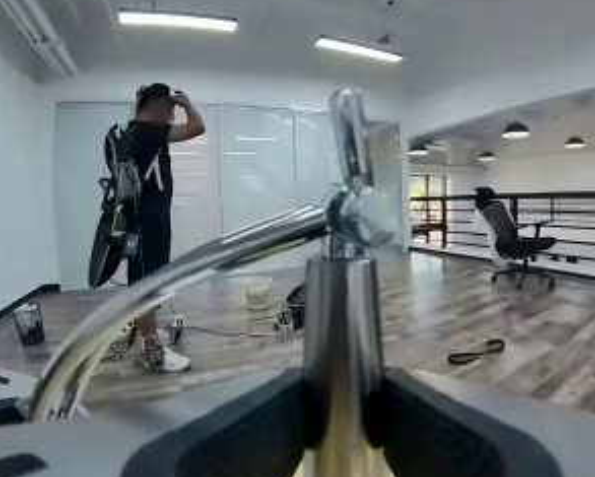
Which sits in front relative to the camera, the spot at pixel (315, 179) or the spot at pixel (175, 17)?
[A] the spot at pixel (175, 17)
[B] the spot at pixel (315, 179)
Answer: [A]
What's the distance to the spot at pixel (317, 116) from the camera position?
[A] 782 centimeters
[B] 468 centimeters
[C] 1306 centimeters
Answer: [B]
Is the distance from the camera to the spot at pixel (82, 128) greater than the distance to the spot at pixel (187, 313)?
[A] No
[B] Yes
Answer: [B]
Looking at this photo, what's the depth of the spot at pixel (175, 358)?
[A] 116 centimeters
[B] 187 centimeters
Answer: [B]
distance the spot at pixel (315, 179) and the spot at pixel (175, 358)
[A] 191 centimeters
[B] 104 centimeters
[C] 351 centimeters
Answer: [C]
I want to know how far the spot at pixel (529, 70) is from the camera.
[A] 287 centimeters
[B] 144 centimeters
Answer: [A]
